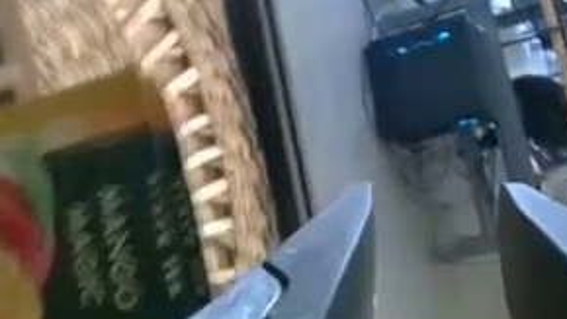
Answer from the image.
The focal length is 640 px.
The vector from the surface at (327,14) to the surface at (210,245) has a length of 2.56 metres.
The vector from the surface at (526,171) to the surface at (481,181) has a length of 0.31 metres.
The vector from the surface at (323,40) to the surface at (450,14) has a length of 0.69 metres.
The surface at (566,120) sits 2.82 metres from the camera.
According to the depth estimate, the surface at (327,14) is 2.73 metres from the camera.
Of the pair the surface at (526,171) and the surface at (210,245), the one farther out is the surface at (526,171).
